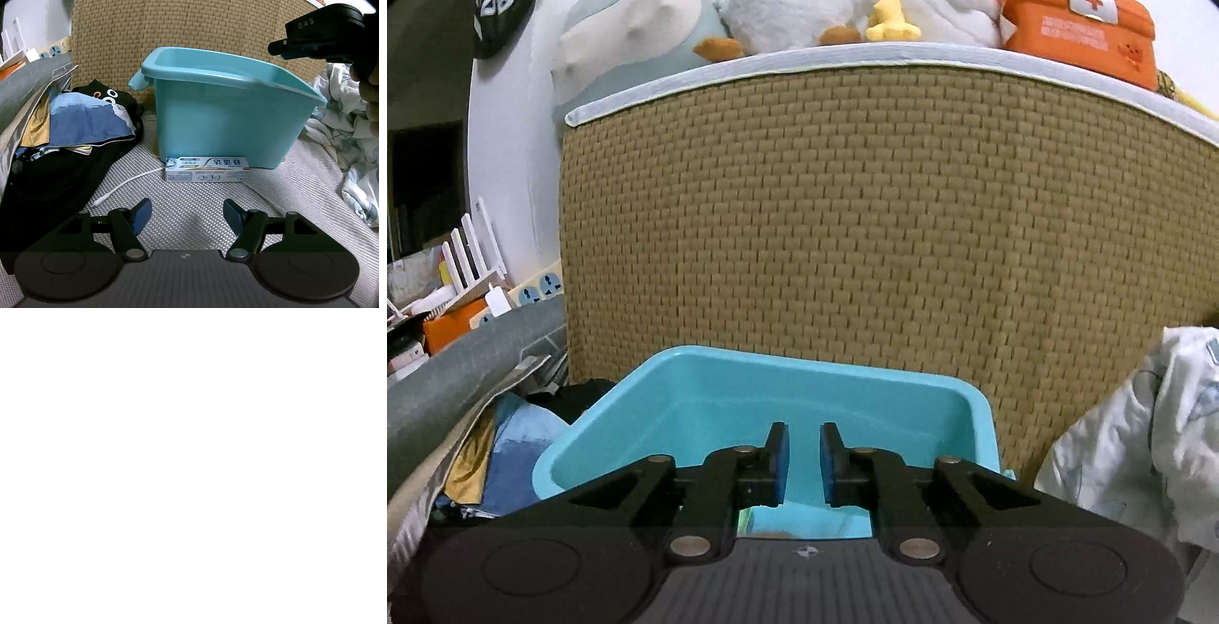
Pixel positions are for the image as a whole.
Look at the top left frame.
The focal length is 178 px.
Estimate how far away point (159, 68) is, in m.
0.16
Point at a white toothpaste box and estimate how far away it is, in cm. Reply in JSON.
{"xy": [208, 169], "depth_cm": 24.4}
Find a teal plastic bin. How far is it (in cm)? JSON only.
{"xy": [227, 114], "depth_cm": 21.1}
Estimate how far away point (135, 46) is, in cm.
35.0
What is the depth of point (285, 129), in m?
0.23
